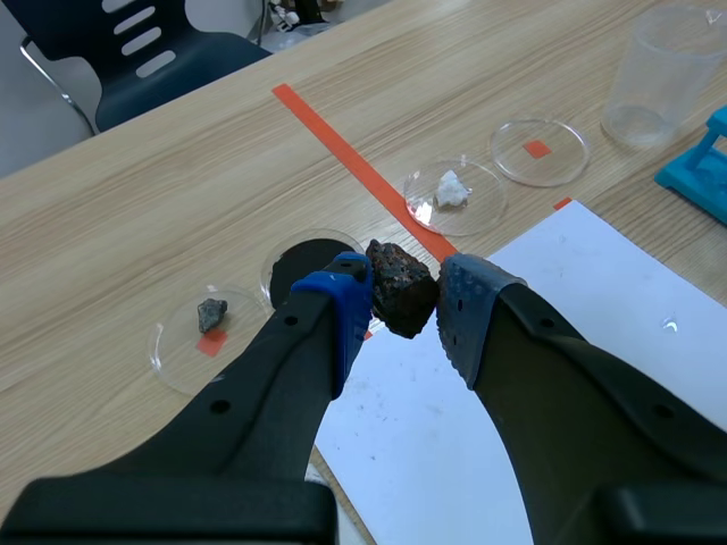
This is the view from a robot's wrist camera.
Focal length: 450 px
How far away does the surface at (696, 130) sit from the point where this was shot (centimetres)? Leave out the unit. 42.5
What's the camera-distance offset of the surface at (391, 142) beyond the surface at (353, 249) (centimetres)? Leave out the unit. 7.0
Depth to the surface at (372, 433), please. Answer in centimetres. Leave out the unit. 29.6
Compare the depth of the surface at (237, 208) and the surface at (458, 404); which is closer to the camera? surface at (458, 404)
